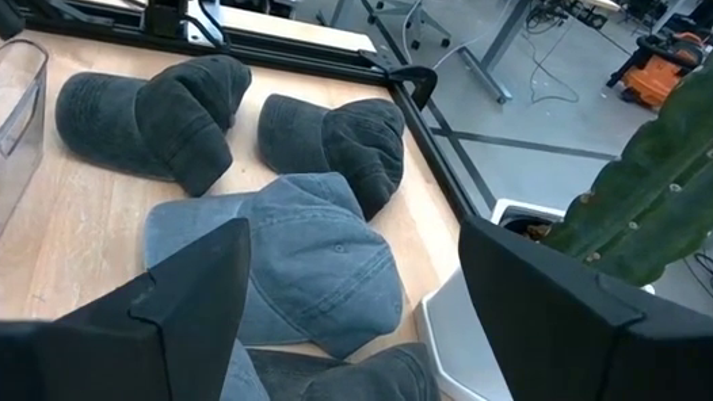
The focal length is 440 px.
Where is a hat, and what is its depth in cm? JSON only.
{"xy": [324, 285], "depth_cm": 33.3}
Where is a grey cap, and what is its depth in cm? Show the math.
Position in the image: (143, 128)
Edges: (61, 91), (225, 129)
Apparent span = sqrt((225 - 61)^2 + (129 - 91)^2) = 168 px
Actual span ≈ 17.0 cm
Distance from the camera = focal length * actual span / apparent span = 440 * 17.0 / 168 = 44.5 cm
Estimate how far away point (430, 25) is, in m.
3.342
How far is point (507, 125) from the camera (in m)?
2.711
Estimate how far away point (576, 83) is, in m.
3.709
